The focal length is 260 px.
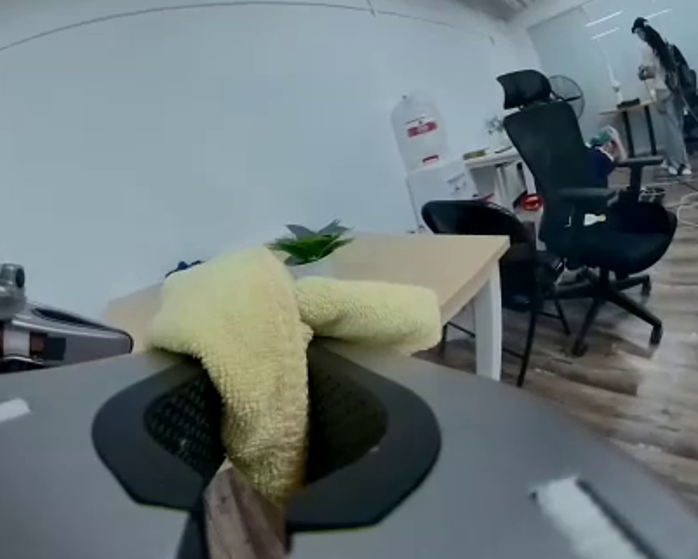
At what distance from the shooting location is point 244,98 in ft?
3.379

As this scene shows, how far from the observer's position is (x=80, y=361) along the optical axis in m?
0.142

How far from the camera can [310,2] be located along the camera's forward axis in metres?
1.113

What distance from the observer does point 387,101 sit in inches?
62.80

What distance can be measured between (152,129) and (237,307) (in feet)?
4.165

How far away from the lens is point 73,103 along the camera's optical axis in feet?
1.819

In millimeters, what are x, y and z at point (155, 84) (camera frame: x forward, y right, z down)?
(755, -857, -866)

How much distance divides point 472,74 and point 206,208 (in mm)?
2991

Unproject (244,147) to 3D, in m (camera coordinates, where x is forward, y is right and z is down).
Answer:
(1.091, -0.493, -0.636)

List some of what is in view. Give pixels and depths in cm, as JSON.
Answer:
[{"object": "yellow cloth", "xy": [261, 335], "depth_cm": 8.5}]

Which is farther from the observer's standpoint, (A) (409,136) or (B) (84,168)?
(A) (409,136)

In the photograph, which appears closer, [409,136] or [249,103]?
[249,103]

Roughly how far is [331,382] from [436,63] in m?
2.759

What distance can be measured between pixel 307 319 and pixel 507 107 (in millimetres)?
1510

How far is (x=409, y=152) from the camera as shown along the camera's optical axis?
1658mm

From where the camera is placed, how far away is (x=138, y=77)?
0.695 m

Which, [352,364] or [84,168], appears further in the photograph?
[84,168]

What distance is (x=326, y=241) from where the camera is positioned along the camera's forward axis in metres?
0.488
